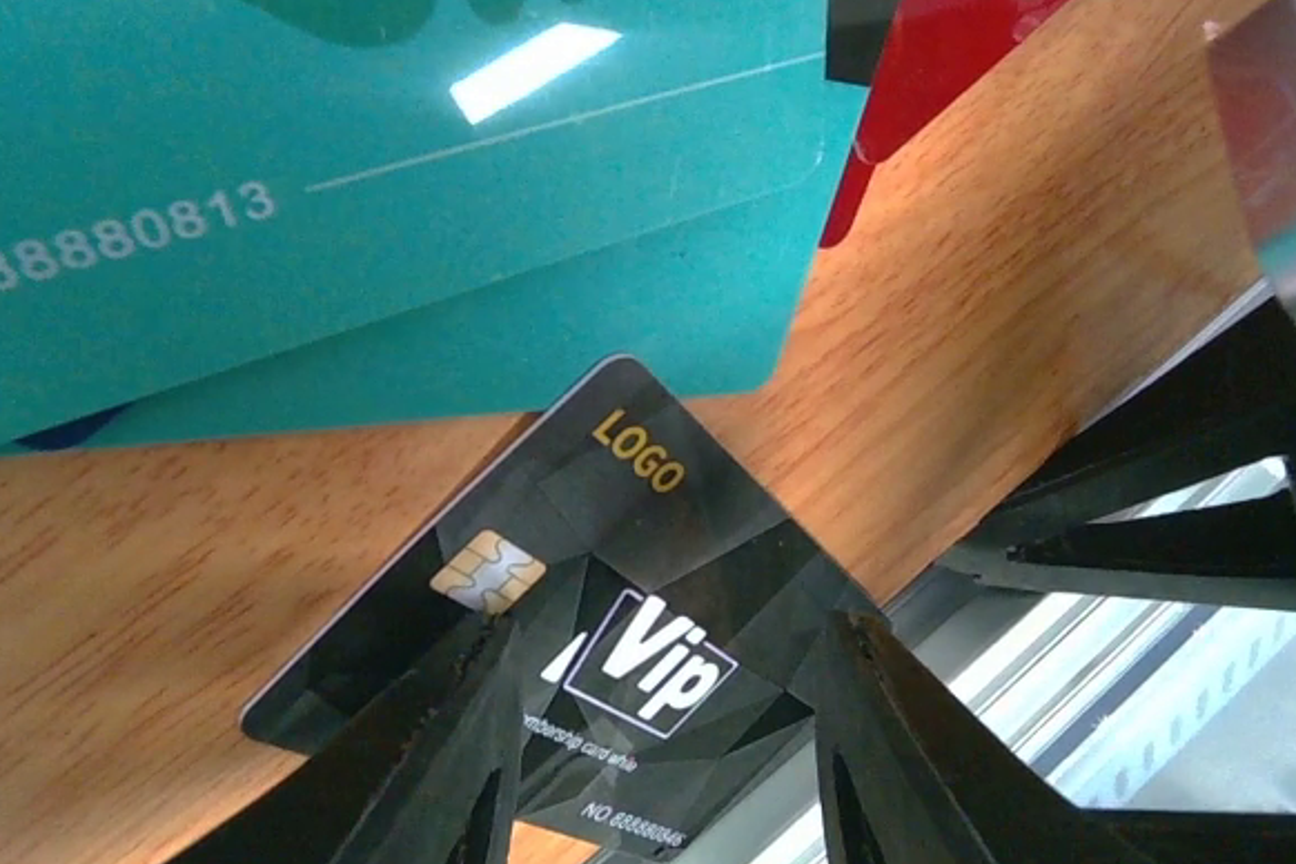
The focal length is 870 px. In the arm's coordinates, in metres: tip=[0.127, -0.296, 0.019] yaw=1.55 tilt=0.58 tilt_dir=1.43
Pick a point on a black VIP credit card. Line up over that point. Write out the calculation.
Black VIP credit card: at (649, 660)
Spot straight below the gripper: (617, 594)
Gap right in the picture: about 0.004 m
Gap up in the picture: about -0.014 m
Picture right, in the arm's axes = (cos(yaw), sin(yaw)) = (cos(1.55), sin(1.55)) = (0.021, 1.000)
Picture up, in the arm's axes = (-sin(yaw), cos(yaw)) = (-1.000, 0.021)
Move = gap right * picture right + gap up * picture up = 0.004 * (0.021, 1.000) + (-0.014) * (-1.000, 0.021) = (0.014, 0.004) m
Target = tip + move = (0.127, -0.296) + (0.014, 0.004) = (0.141, -0.292) m
Length of the move = sqrt(0.014^2 + 0.004^2) = 0.015 m
Already lined up (within 0.02 m)? 0.015 < 0.02, so yes
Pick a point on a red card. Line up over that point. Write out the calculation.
Red card: at (938, 3)
Spot straight below the gripper: (617, 594)
Gap right in the picture: about 0.038 m
Gap up in the picture: about 0.064 m
Picture right, in the arm's axes = (cos(yaw), sin(yaw)) = (cos(1.55), sin(1.55)) = (0.021, 1.000)
Picture up, in the arm's axes = (-sin(yaw), cos(yaw)) = (-1.000, 0.021)
Move = gap right * picture right + gap up * picture up = 0.038 * (0.021, 1.000) + 0.064 * (-1.000, 0.021) = (-0.063, 0.039) m
Target = tip + move = (0.127, -0.296) + (-0.063, 0.039) = (0.064, -0.257) m
Length of the move = sqrt((-0.063)^2 + 0.039^2) = 0.074 m
Already lined up (within 0.02 m)? 0.074 >= 0.02, so no
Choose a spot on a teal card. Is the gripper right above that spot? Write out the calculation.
Teal card: at (359, 114)
Spot straight below the gripper: (617, 594)
Gap right in the picture: about -0.021 m
Gap up in the picture: about 0.061 m
Picture right, in the arm's axes = (cos(yaw), sin(yaw)) = (cos(1.55), sin(1.55)) = (0.021, 1.000)
Picture up, in the arm's axes = (-sin(yaw), cos(yaw)) = (-1.000, 0.021)
Move = gap right * picture right + gap up * picture up = -0.021 * (0.021, 1.000) + 0.061 * (-1.000, 0.021) = (-0.061, -0.020) m
Target = tip + move = (0.127, -0.296) + (-0.061, -0.020) = (0.066, -0.316) m
Length of the move = sqrt((-0.061)^2 + (-0.020)^2) = 0.064 m
Lined up (within 0.02 m)? 0.064 >= 0.02, so no
